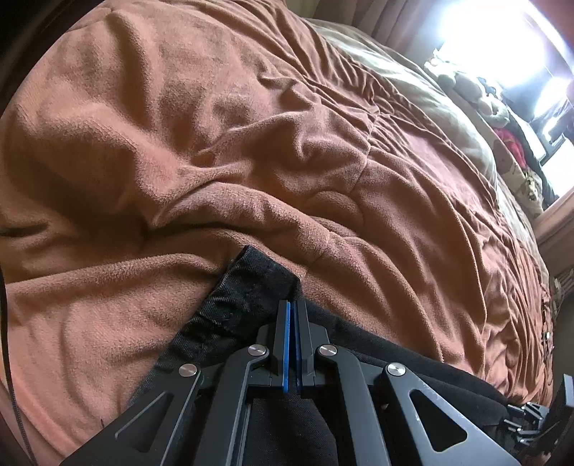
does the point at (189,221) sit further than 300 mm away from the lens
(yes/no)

No.

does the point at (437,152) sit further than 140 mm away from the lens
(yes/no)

Yes.

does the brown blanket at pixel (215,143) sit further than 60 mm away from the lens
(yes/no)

Yes.

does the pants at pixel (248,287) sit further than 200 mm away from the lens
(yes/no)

No.

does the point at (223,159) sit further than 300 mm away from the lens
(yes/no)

No.

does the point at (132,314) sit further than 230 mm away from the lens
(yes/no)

No.

